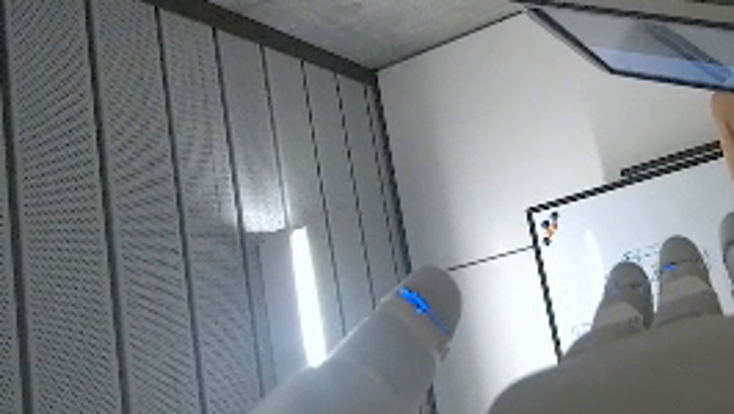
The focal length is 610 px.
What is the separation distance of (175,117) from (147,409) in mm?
713

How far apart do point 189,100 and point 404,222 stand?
1037mm

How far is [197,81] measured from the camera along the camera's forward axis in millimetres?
2003

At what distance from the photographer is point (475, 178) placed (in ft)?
8.206

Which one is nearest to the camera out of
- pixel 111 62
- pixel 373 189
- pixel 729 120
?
pixel 729 120

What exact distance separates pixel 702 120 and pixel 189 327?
1746mm

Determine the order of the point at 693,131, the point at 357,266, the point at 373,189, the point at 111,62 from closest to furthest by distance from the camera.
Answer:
the point at 111,62 < the point at 693,131 < the point at 357,266 < the point at 373,189

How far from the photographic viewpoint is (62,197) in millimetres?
1616

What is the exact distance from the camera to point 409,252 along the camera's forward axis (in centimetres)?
265.6

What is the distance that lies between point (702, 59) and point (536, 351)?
5.498 ft

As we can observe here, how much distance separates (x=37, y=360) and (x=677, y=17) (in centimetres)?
140.1

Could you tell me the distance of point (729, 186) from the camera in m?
1.698

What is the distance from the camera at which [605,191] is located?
1922 mm

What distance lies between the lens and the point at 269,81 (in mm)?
2251

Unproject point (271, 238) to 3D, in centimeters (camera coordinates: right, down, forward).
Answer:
(-26.6, 8.5, 205.7)

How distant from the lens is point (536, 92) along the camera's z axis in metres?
2.369

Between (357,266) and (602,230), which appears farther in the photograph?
(357,266)

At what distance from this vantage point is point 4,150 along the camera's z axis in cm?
154.2

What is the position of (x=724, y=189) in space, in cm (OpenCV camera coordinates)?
(111.0, -4.5, 170.7)

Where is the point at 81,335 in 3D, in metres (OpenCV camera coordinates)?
(-0.589, 0.251, 1.579)

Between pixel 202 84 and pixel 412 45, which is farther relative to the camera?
pixel 412 45

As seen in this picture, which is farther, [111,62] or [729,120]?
[111,62]

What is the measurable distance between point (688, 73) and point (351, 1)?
4.678ft
